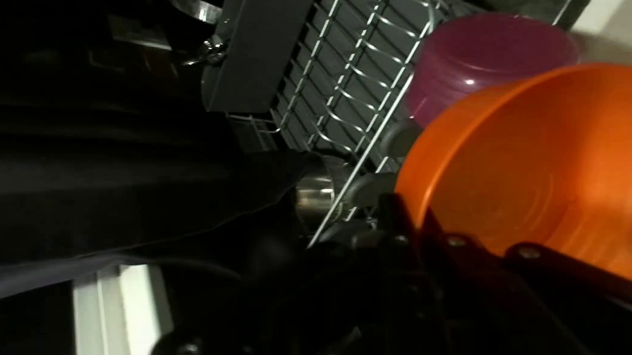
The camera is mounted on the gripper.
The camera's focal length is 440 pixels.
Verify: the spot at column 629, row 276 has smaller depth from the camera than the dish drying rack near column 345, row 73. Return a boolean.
true

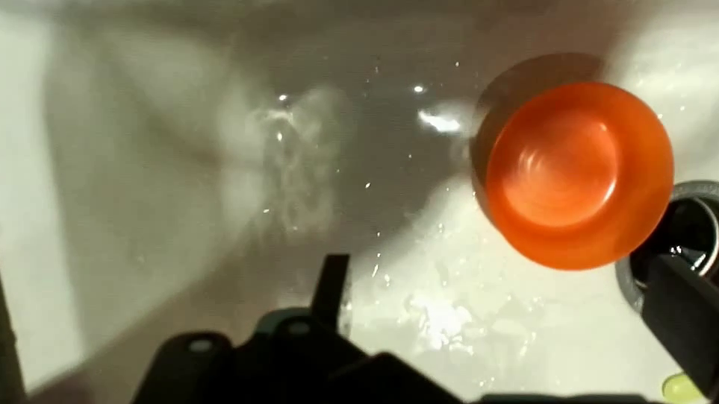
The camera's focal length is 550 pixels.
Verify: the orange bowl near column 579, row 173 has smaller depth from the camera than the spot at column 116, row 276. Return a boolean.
false

